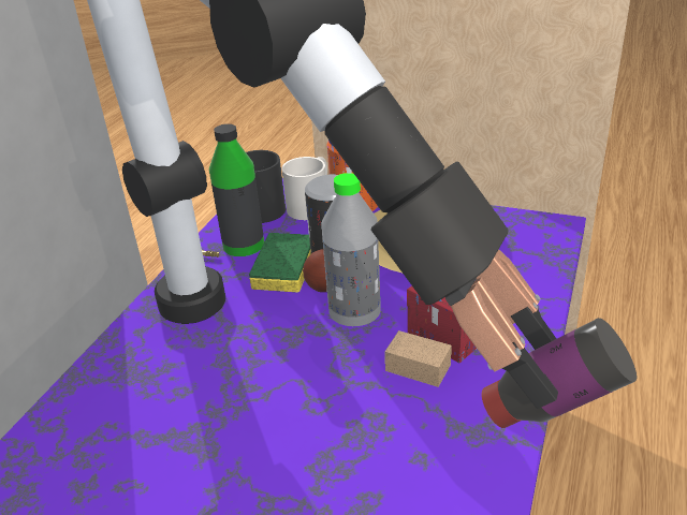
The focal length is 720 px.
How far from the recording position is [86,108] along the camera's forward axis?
1.263 m

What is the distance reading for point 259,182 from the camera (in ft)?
3.519

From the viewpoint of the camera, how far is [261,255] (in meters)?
0.991

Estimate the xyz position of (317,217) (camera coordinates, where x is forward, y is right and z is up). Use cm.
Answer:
(94.2, -3.4, 5.3)

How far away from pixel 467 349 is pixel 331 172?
377 millimetres

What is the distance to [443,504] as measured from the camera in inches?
26.67

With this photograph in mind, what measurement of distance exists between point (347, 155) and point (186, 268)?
48.5 centimetres

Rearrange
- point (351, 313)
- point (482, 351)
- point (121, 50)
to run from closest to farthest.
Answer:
point (482, 351) → point (121, 50) → point (351, 313)

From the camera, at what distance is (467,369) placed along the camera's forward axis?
82.4 cm

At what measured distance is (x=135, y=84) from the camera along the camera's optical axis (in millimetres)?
767

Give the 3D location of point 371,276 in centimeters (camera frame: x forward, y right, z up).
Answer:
(86.5, 3.4, -2.2)

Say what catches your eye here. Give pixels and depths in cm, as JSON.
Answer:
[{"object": "sponge", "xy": [280, 263], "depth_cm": 97.3}, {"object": "bottle", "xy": [351, 255], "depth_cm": 83.6}, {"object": "mug", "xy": [298, 182], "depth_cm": 107.5}]

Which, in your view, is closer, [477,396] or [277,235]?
[477,396]

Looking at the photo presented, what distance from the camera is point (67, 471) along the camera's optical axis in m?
0.732

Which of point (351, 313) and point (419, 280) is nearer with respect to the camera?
point (419, 280)

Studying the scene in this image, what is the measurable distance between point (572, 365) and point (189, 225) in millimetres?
542

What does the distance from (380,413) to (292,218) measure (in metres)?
0.429

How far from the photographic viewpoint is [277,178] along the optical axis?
3.573 ft
